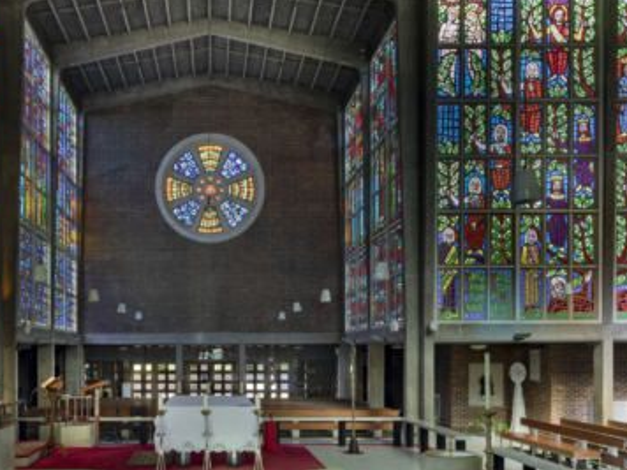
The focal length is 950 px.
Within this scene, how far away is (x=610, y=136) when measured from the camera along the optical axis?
59.6 feet

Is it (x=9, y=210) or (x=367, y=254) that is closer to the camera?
(x=9, y=210)

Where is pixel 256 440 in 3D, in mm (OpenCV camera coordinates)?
(-651, 2297, 10630)

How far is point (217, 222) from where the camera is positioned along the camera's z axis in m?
26.8

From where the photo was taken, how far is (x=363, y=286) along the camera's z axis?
23.7 m

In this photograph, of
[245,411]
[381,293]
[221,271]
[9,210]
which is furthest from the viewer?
[221,271]

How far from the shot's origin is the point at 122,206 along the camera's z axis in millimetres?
26260

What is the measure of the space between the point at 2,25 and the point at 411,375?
406 inches

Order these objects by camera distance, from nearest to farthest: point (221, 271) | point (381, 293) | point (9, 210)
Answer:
point (9, 210), point (381, 293), point (221, 271)

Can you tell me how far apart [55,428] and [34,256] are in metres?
5.53

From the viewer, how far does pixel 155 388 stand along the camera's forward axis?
26720 mm

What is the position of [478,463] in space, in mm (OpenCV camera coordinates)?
(1716, 2418, 10345)

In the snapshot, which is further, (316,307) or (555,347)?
(316,307)

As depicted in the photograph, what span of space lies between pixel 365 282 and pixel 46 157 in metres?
8.25

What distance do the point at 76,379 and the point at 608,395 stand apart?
13862 millimetres

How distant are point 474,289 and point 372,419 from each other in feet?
10.4

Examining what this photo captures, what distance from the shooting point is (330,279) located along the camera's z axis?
88.2 feet

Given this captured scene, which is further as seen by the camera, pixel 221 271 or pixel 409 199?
pixel 221 271

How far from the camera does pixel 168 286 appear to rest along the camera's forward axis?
26248 millimetres

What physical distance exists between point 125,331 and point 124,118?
19.7 ft

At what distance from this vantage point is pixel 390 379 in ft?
82.0

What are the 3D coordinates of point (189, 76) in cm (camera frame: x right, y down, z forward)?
(-352, -448, 2653)

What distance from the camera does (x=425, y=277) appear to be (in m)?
17.9
